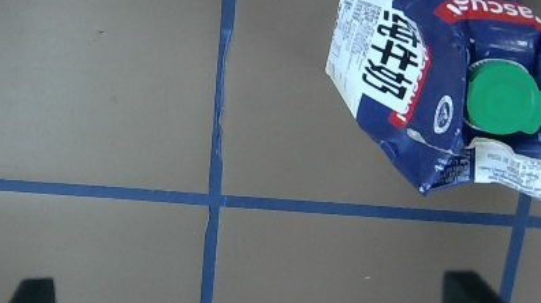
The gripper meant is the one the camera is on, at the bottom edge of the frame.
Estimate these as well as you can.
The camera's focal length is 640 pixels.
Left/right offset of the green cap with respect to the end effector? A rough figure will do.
right by 12 cm

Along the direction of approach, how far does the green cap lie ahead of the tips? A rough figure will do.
about 11 cm

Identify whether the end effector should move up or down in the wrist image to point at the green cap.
up

